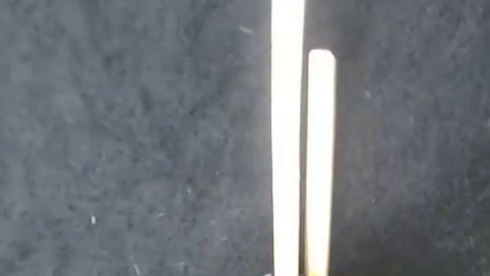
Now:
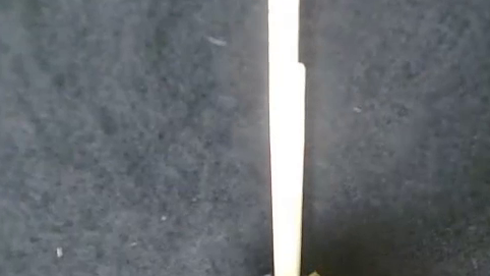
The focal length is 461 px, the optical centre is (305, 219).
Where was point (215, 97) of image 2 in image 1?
[241, 79]
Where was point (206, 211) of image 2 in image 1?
[228, 184]
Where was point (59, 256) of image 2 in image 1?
[93, 223]
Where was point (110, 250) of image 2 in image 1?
[138, 219]
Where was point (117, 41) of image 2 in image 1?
[161, 27]
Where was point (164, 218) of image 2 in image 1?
[189, 190]
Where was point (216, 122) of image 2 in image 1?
[241, 102]
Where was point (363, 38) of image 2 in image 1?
[372, 32]
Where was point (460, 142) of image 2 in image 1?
[457, 127]
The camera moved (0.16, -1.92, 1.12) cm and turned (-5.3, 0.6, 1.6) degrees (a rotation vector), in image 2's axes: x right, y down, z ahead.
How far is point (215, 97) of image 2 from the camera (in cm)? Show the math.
Same point in image 1: (241, 79)
Lens distortion: small
With the camera's turn undone = (241, 79) rotated by (5.3, -0.6, -1.6) degrees = (229, 33)
Shift in y = 33 - 97 = -64 px
Pixels from centre = 33 - 219 = -186 px
Depth = (focal length · move down - pixels from centre · move ahead) / shift = (461 · (-1.92) - (-186) · 1.12) / (-64) = (-885.12 - (-208.32)) / (-64) = -676.8 / (-64) = 10.6 cm
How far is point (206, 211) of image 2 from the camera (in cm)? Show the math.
Same point in image 1: (228, 184)
Lens distortion: small
With the camera's turn undone = (228, 184) rotated by (5.3, -0.6, -1.6) degrees = (221, 143)
Shift in y = 143 - 211 = -68 px
Pixels from centre = 143 - 219 = -76 px
Depth = (focal length · move down - pixels from centre · move ahead) / shift = (461 · (-1.92) - (-76) · 1.12) / (-68) = (-885.12 - (-85.12)) / (-68) = -800 / (-68) = 11.8 cm
